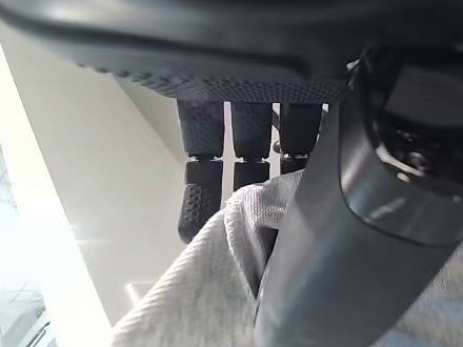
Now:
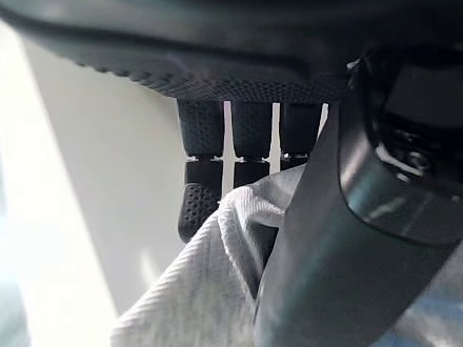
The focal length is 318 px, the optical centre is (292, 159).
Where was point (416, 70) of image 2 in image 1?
on the gripper
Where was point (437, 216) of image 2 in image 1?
on the gripper
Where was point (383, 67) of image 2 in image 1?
on the gripper
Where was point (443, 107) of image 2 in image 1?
on the gripper
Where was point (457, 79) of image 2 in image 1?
on the gripper
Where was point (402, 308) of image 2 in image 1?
on the gripper
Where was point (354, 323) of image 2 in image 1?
on the gripper
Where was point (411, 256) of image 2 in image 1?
on the gripper
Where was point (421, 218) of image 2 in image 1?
on the gripper
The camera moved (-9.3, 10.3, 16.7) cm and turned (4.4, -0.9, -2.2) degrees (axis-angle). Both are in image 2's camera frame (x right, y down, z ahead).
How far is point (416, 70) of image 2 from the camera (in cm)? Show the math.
Match in image 1: it moves with the camera, so can't triangulate
Depth by eye ≈ 6.0 cm
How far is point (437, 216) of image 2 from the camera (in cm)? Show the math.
Match in image 1: it moves with the camera, so can't triangulate
Depth by eye ≈ 6.3 cm
